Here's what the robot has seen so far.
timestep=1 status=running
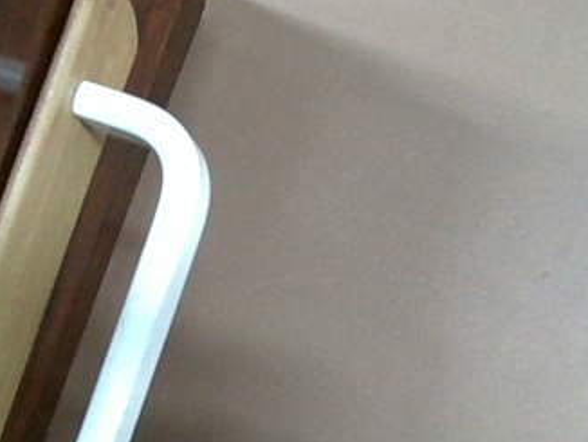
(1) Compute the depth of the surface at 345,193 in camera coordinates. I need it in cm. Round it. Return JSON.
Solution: {"answer_cm": 28}
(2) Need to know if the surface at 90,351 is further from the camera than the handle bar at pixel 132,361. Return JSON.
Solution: {"answer": true}
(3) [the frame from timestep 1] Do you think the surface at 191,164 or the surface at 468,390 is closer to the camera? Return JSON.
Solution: {"answer": "surface at 191,164"}
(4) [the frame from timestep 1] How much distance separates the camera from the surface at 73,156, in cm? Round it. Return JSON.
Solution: {"answer_cm": 15}
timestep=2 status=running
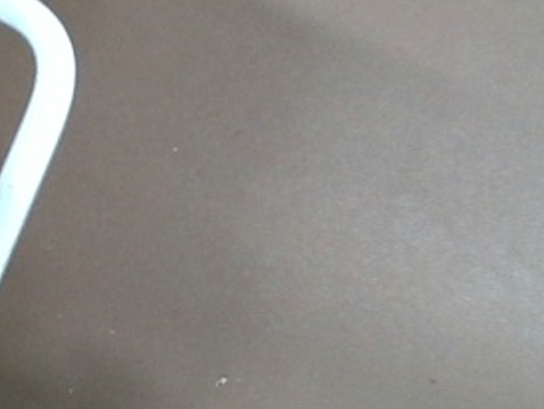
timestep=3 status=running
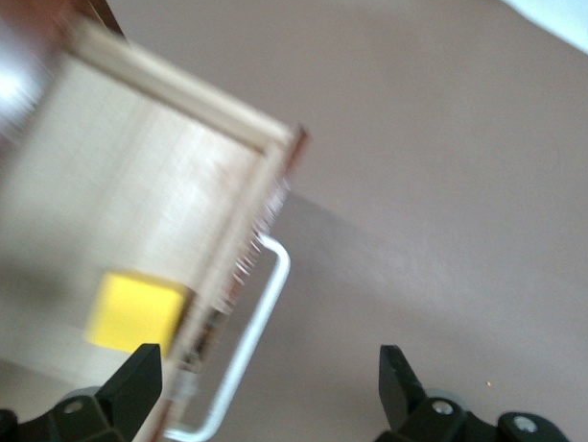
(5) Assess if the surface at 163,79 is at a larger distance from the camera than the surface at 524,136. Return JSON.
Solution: {"answer": false}
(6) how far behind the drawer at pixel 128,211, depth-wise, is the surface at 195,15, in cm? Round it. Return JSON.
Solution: {"answer_cm": 15}
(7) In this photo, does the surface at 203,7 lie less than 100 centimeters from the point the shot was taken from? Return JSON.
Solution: {"answer": true}
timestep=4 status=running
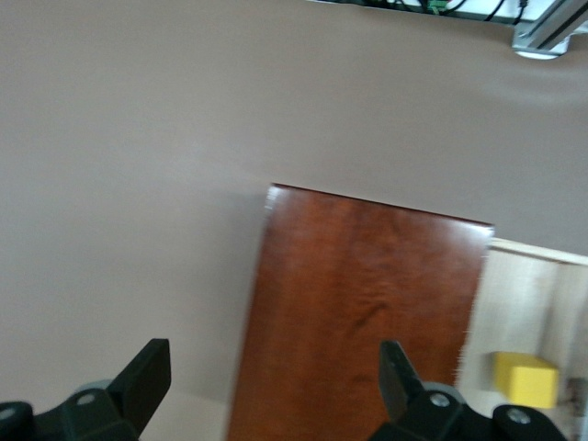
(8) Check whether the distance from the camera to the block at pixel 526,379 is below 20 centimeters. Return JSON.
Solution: {"answer": false}
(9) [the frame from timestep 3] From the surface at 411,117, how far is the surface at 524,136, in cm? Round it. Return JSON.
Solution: {"answer_cm": 17}
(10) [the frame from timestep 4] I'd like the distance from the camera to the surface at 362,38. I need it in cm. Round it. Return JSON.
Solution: {"answer_cm": 62}
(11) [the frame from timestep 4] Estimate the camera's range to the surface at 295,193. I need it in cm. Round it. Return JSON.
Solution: {"answer_cm": 43}
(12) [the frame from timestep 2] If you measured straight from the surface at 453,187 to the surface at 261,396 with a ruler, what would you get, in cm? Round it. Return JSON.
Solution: {"answer_cm": 10}
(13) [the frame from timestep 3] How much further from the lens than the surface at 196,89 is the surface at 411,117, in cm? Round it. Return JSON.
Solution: {"answer_cm": 21}
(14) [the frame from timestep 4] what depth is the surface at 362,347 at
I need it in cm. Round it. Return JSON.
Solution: {"answer_cm": 41}
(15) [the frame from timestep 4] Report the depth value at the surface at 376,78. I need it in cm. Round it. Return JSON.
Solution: {"answer_cm": 62}
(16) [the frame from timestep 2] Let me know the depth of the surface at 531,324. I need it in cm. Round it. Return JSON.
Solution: {"answer_cm": 30}
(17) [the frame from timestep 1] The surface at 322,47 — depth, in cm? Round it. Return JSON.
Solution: {"answer_cm": 30}
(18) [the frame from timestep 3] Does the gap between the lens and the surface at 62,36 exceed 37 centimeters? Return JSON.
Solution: {"answer": false}
